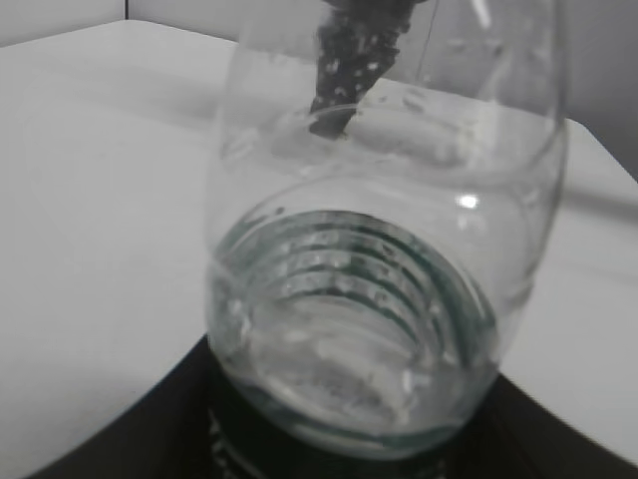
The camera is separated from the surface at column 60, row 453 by 14.1 cm.
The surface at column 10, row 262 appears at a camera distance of 20.3 cm.
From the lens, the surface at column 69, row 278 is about 20.1 cm away.
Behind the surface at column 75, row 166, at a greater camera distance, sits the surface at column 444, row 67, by 28.9 cm.
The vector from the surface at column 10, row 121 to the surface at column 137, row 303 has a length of 19.8 cm.
